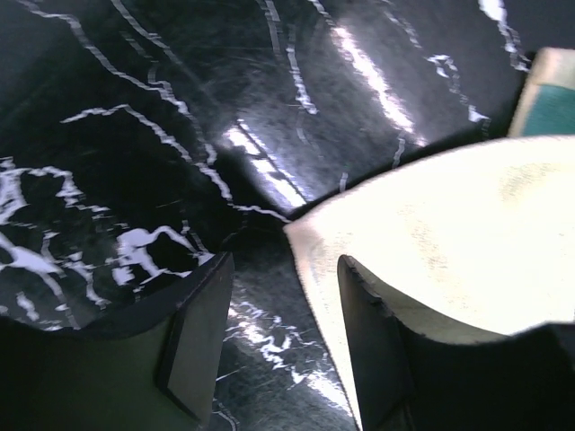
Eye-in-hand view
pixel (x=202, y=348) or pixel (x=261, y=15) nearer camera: pixel (x=202, y=348)
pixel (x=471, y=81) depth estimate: 16.6 cm
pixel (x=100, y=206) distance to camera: 13.2 cm
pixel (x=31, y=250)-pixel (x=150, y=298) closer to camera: pixel (x=150, y=298)
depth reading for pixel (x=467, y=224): 17.9 cm
